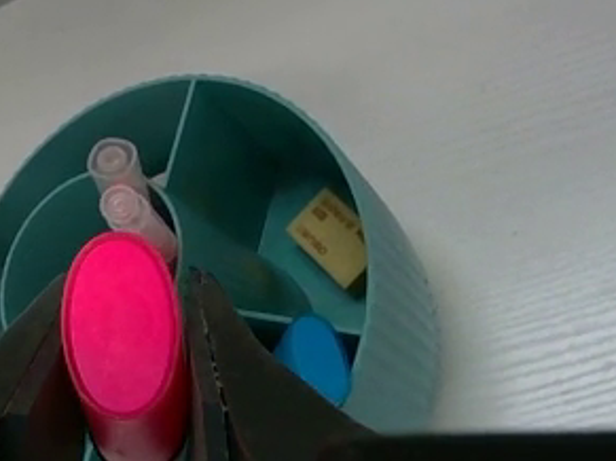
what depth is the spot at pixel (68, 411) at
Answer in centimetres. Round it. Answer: 12 cm
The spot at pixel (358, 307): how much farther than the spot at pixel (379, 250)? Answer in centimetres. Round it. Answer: 6 cm
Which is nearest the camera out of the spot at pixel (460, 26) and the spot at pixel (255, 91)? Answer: The spot at pixel (255, 91)
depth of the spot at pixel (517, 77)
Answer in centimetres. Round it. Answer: 33 cm
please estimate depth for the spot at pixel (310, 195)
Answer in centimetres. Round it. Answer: 31 cm
